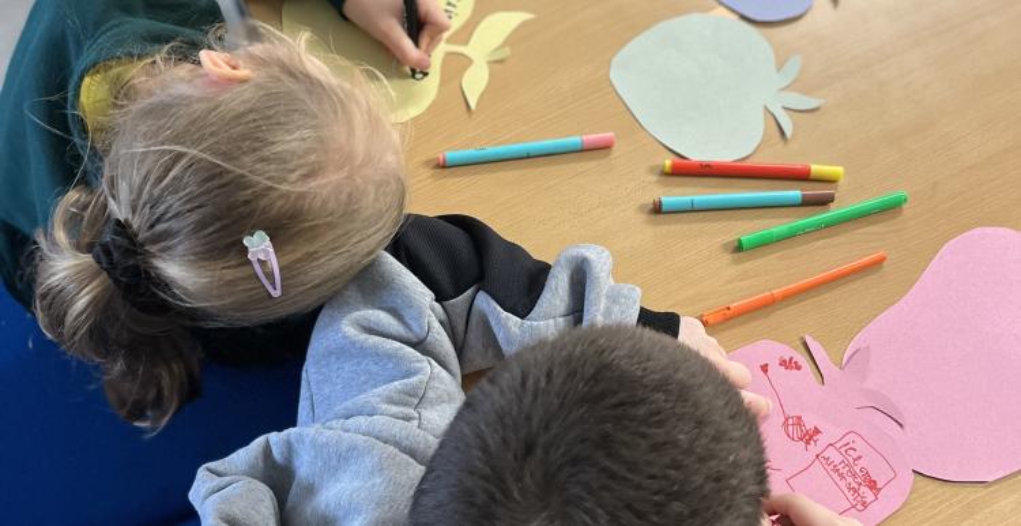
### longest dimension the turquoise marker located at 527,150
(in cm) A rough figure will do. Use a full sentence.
The true length of the turquoise marker located at 527,150, not its pixel size, is 14 cm.

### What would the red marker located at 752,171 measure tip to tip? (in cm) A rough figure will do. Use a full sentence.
From one end to the other, the red marker located at 752,171 is roughly 14 cm.

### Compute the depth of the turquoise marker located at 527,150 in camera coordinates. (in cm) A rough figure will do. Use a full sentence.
The camera sees the turquoise marker located at 527,150 at a depth of 94 cm.

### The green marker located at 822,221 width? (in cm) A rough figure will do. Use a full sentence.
The green marker located at 822,221 is approximately 1 cm in width.

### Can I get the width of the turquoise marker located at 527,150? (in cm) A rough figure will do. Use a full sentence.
The breadth of the turquoise marker located at 527,150 is about 1 cm.

